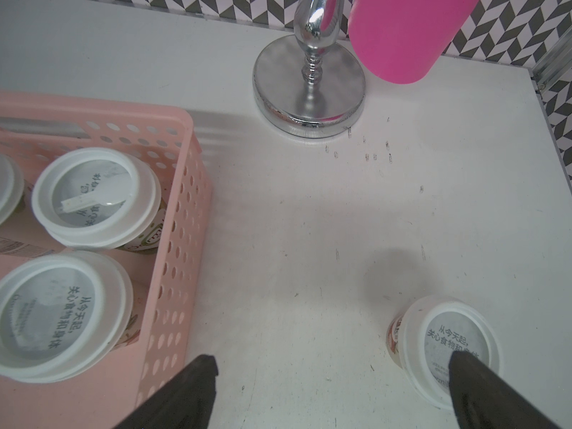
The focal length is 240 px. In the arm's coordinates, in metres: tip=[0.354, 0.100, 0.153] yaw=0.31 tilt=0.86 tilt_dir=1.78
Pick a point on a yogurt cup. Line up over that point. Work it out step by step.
Yogurt cup: at (124, 227)
Spot straight below the gripper: (302, 343)
Offset right in the picture ≈ -0.131 m
Offset up in the picture ≈ 0.072 m
Picture right, in the arm's axes = (cos(yaw), sin(yaw)) = (cos(0.31), sin(0.31)) = (0.952, 0.305)
Picture up, in the arm's axes = (-sin(yaw), cos(yaw)) = (-0.305, 0.952)
Move = offset right × picture right + offset up × picture up = -0.131 × (0.952, 0.305) + 0.072 × (-0.305, 0.952) = (-0.147, 0.029) m
New position = tip + move = (0.354, 0.100) + (-0.147, 0.029) = (0.207, 0.129) m
Distance to move = √((-0.147)² + 0.029²) = 0.150 m
Already lined up (within 0.02 m)? 0.150 ≥ 0.02, so no
